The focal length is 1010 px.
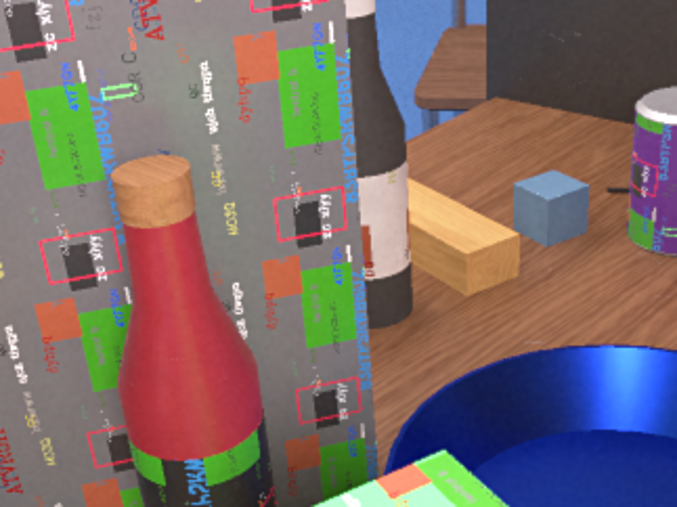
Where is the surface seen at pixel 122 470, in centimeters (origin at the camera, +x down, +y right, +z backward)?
(10.5, -10.5, -48.1)

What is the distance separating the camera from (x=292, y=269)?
0.458 metres

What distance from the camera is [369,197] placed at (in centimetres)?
66.3

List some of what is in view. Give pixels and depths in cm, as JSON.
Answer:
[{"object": "block", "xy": [460, 241], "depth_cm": 74.1}, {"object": "box", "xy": [34, 225], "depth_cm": 41.7}, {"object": "bottle", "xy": [189, 409], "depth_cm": 39.8}]

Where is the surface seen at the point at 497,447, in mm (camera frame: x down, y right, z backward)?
(110, 90, -572)

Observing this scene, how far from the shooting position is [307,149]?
0.435 m

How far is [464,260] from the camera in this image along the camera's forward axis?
72.9 cm

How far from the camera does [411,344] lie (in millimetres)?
687

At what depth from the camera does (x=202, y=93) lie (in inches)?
16.24

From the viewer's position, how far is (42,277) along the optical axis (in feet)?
1.405

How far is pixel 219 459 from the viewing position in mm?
412
